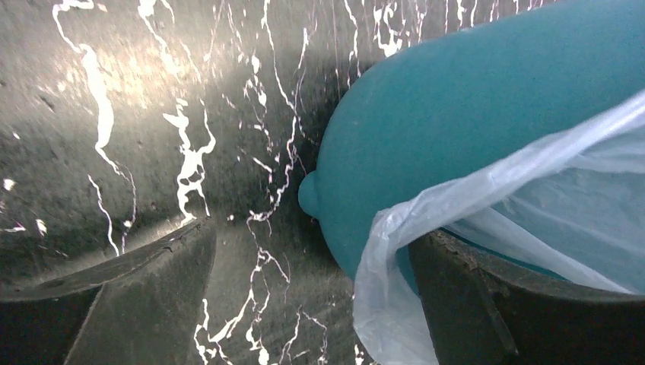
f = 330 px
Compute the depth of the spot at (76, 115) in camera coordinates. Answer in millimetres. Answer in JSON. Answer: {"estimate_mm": 161}
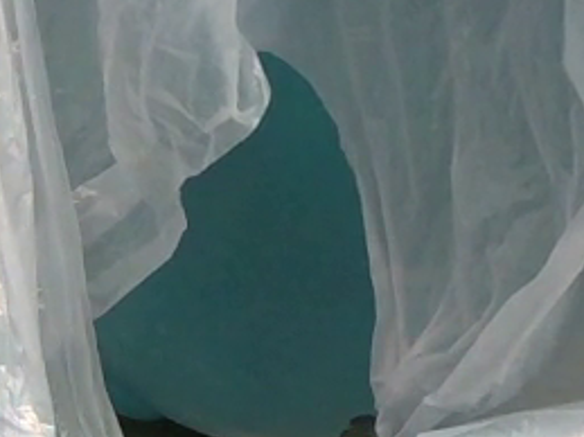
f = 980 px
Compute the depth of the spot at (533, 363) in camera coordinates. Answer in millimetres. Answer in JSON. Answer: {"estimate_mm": 108}
